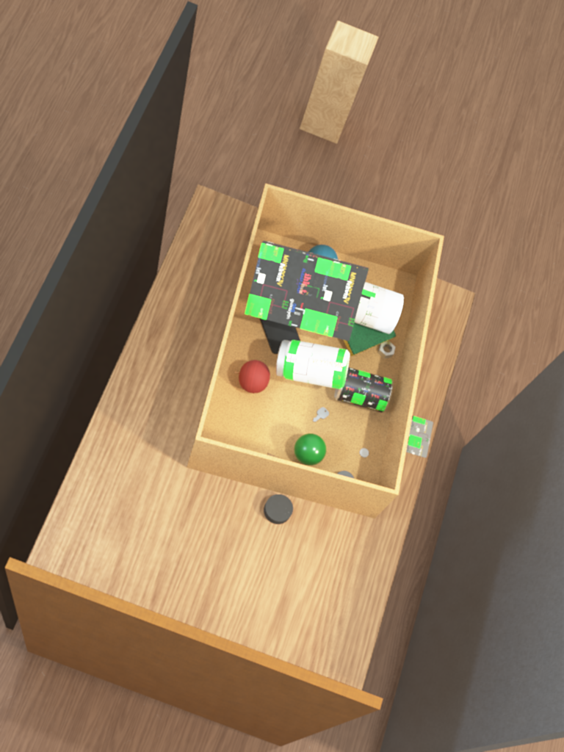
the can located at column 366, row 390 z distance from camera ... 2.15 meters
distance from camera to the jar located at column 313, row 363 ... 2.08 meters
depth to the card located at column 419, row 436 ... 2.21 meters
the spot at pixel column 34, row 561 distance to camera ... 1.96 meters
the card located at column 419, row 436–the jar located at column 313, row 363 distance ... 0.31 meters
straight-line distance the nut located at column 386, row 354 to the can located at column 366, row 390 ... 0.14 meters
